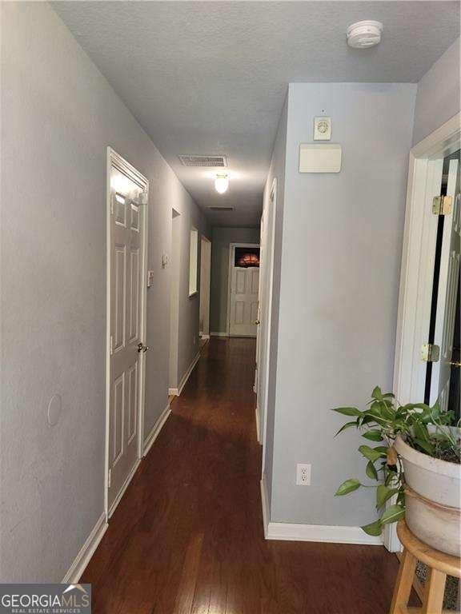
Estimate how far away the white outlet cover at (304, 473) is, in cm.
214.5
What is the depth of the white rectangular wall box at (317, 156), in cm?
199.5
